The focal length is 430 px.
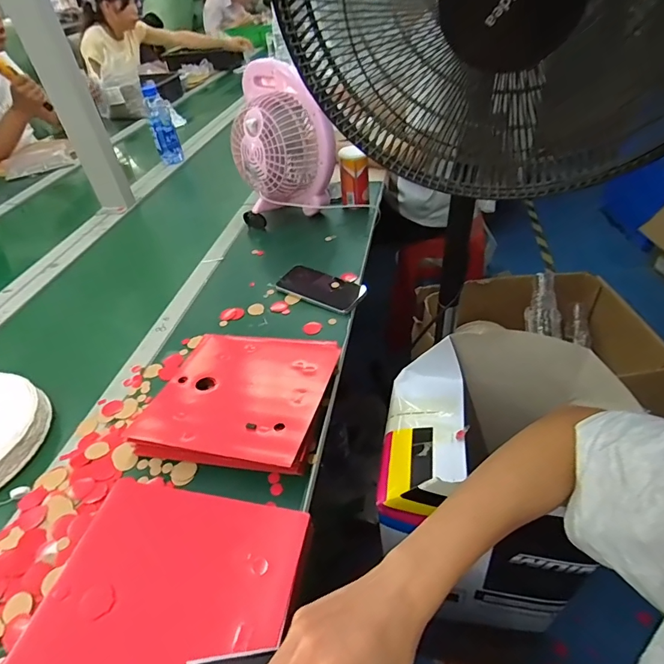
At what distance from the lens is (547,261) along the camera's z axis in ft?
6.463

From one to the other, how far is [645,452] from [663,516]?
1.87 inches

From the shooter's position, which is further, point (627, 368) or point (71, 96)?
point (627, 368)

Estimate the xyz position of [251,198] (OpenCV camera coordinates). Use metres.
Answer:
(-0.201, -0.333, 1.064)

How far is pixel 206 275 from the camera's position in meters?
0.844

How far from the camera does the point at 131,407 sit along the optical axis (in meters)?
0.606

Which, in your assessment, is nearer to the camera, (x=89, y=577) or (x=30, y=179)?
(x=89, y=577)

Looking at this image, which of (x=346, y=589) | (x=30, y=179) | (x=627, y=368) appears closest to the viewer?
(x=346, y=589)

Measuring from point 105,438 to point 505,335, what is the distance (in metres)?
0.553

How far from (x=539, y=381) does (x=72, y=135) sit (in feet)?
3.700

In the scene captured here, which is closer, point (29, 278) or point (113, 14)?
point (29, 278)

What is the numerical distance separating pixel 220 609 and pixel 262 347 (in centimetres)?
36.4

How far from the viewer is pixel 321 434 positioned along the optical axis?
55.0 cm

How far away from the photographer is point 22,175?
1388mm

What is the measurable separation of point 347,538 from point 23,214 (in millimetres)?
1552

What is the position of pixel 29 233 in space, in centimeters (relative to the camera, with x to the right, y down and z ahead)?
(-111.0, -36.0, 156.8)

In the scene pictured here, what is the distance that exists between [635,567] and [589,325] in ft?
3.286

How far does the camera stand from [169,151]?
133.3 centimetres

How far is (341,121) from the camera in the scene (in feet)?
1.643

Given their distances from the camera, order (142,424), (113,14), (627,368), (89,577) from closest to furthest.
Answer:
(89,577), (142,424), (627,368), (113,14)

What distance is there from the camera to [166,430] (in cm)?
55.0

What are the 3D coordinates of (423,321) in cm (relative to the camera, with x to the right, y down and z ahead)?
(24.4, -2.8, 113.9)

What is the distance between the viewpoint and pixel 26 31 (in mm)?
893
